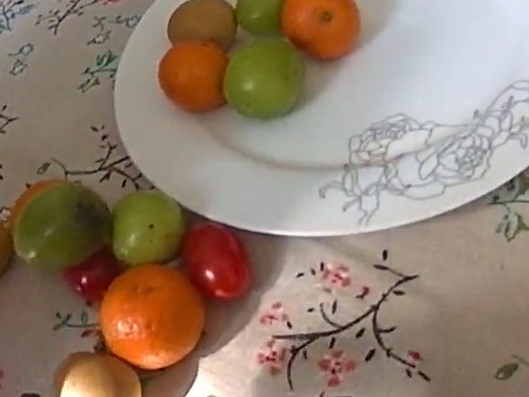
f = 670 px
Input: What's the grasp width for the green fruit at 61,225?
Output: 0.033 m
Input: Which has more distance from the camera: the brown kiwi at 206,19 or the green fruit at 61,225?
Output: the brown kiwi
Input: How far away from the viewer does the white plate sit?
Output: 0.235 m
